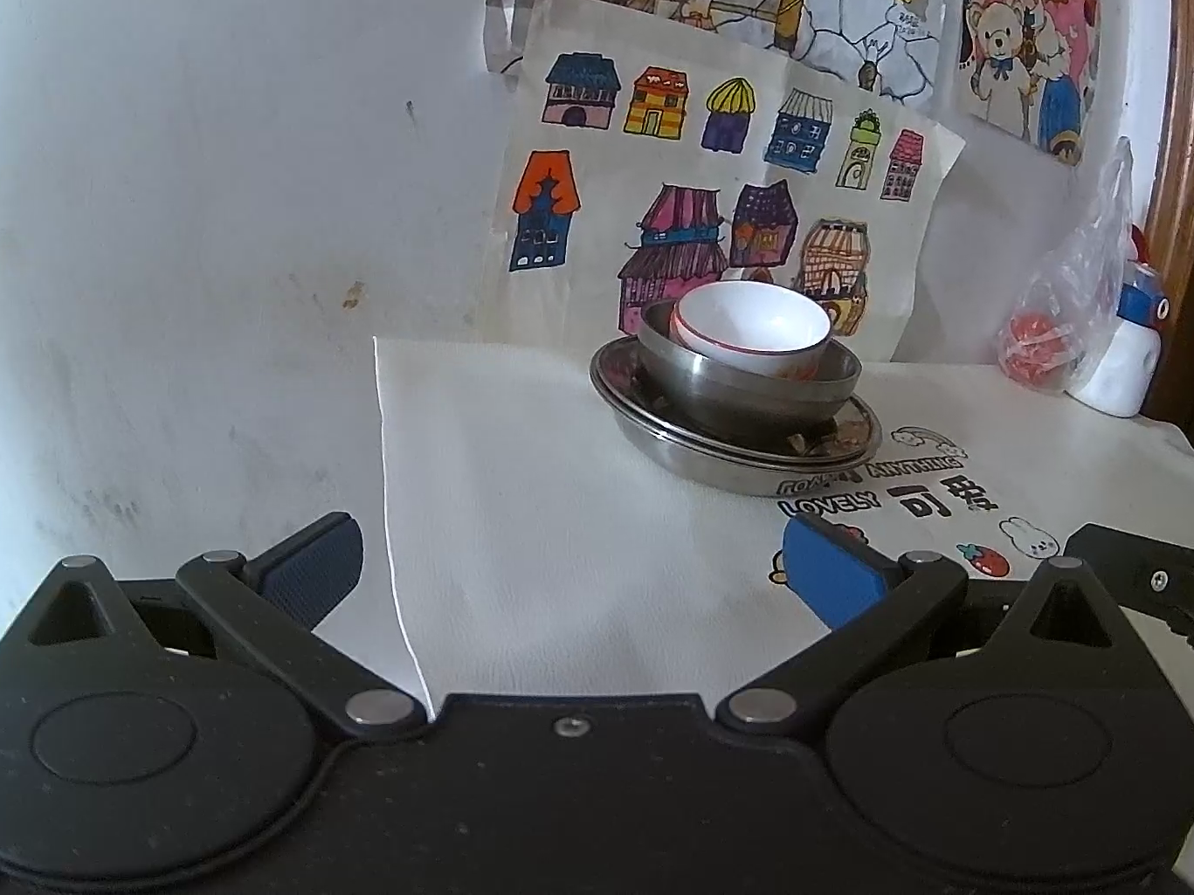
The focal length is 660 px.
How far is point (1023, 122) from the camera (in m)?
0.51
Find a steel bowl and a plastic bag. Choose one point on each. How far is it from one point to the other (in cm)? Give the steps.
Steel bowl: at (728, 400), depth ≈ 31.5 cm
Plastic bag: at (1062, 321), depth ≈ 52.0 cm
Difference across the image ≈ 42.0 cm
Depth difference = 52.0 − 31.5 = 20.5 cm
Distance = √(difference across the image² + depth difference²) = √(42.0² + 20.5²) = 46.7 cm
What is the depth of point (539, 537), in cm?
26.7
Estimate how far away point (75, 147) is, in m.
0.32
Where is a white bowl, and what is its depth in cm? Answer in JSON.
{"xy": [766, 329], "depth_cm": 35.8}
